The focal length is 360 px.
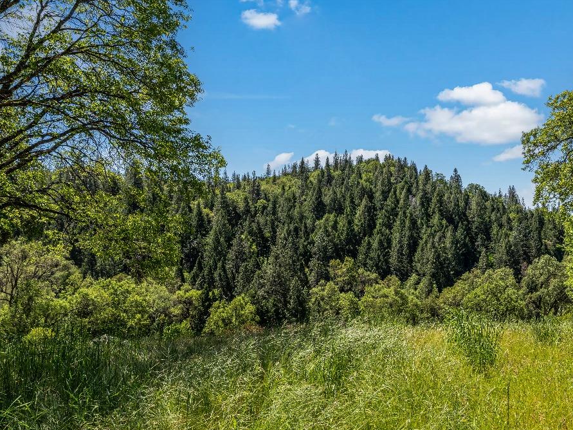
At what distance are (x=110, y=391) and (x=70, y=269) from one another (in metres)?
68.2

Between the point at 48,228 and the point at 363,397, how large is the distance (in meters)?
10.8

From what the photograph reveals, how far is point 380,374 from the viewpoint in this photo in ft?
16.5

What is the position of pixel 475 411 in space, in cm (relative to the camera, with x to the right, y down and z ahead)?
(235, 242, 397)

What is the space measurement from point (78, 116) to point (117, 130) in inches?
31.3

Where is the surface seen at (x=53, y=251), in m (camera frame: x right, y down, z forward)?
(-7.60, 1.30, 13.67)

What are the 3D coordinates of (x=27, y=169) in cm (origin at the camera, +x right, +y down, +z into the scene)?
(-727, -126, 1199)

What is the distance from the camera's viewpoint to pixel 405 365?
5.39 meters

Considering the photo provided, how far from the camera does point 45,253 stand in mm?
40895

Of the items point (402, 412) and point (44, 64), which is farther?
point (44, 64)

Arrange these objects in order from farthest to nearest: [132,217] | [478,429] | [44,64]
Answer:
[132,217], [44,64], [478,429]

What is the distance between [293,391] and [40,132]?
8.99m

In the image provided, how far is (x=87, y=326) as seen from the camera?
931cm

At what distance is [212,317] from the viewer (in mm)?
72906

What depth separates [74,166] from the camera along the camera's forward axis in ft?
35.1

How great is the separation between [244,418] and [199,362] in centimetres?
232

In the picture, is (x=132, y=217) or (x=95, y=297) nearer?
(x=132, y=217)

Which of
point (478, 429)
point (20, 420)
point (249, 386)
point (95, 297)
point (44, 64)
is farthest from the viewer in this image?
point (95, 297)

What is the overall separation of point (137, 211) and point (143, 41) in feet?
15.2

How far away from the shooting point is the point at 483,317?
752cm

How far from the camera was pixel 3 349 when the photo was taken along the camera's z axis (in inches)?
272

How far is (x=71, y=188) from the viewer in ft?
37.4

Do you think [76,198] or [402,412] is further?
[76,198]
